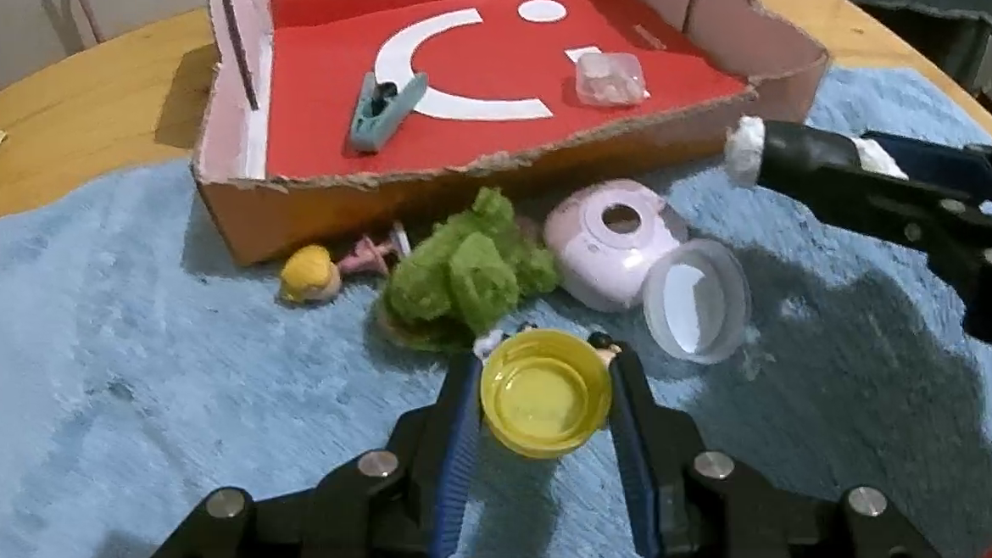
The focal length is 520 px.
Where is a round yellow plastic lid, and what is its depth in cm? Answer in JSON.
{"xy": [543, 394], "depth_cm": 11.7}
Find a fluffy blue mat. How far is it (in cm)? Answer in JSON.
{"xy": [119, 369], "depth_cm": 14.0}
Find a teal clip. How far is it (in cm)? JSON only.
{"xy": [382, 109], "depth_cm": 22.9}
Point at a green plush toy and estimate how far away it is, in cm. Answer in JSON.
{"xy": [467, 275], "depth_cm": 13.9}
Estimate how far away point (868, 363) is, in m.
0.167
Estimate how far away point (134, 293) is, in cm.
16.1
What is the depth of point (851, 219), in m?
0.121
